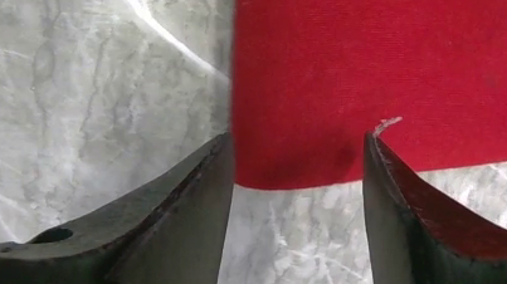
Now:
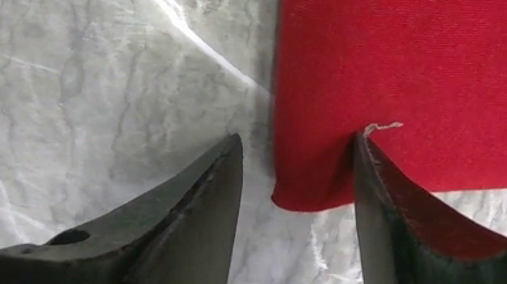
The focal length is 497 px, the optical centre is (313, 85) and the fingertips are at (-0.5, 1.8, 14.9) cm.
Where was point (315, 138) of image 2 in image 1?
[273, 120]
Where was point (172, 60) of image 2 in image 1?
[137, 48]
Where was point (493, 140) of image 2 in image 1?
[435, 121]
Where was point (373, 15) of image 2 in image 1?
[316, 4]
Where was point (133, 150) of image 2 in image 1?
[102, 131]
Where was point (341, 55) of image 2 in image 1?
[290, 42]
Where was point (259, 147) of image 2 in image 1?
[220, 129]
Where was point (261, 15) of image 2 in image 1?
[218, 6]
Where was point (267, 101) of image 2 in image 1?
[226, 85]
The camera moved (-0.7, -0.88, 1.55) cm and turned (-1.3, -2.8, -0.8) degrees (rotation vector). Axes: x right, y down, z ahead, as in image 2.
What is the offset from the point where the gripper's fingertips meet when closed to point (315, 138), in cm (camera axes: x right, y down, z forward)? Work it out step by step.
Same point in image 1: (273, 120)
Lens distortion: small
Without the rotation = (273, 120) rotated by (1.3, 2.8, 0.8) degrees = (297, 108)
Shift in y = 108 - 138 = -30 px
Pixels from centre = 108 - 85 = 23 px
Depth = (focal length * move down - pixels from centre * move ahead) / shift = (497 * (-0.88) - 23 * 1.55) / (-30) = (-437.36 - 35.65) / (-30) = -473.01 / (-30) = 15.8 cm
Right of the camera = (x - centre x) * depth / focal length = (315 - 313) * 15.8 / 497 = 0.1 cm
Down from the camera = (y - centre y) * depth / focal length = (138 - 85) * 15.8 / 497 = 1.7 cm
From the fingertips = (right, down, depth) - fingertips = (0.1, 1.7, 15.8) - (-0.5, 1.8, 14.9) = (0.6, -0.1, 0.9) cm
If I closed now, would that point be between the fingertips? maybe
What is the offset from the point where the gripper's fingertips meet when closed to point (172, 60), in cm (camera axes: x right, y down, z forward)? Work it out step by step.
Same point in image 1: (137, 48)
Lens distortion: small
Without the rotation = (137, 48) rotated by (1.3, 2.8, 0.8) degrees = (164, 35)
Shift in y = 35 - 60 = -25 px
Pixels from centre = 35 - 85 = -50 px
Depth = (focal length * move down - pixels from centre * move ahead) / shift = (497 * (-0.88) - (-50) * 1.55) / (-25) = (-437.36 - (-77.5)) / (-25) = -359.86 / (-25) = 14.4 cm
Right of the camera = (x - centre x) * depth / focal length = (172 - 313) * 14.4 / 497 = -4.1 cm
Down from the camera = (y - centre y) * depth / focal length = (60 - 85) * 14.4 / 497 = -0.7 cm
From the fingertips = (right, down, depth) - fingertips = (-4.1, -0.7, 14.4) - (-0.5, 1.8, 14.9) = (-3.6, -2.5, -0.5) cm
If I closed now, would that point be between the fingertips? no
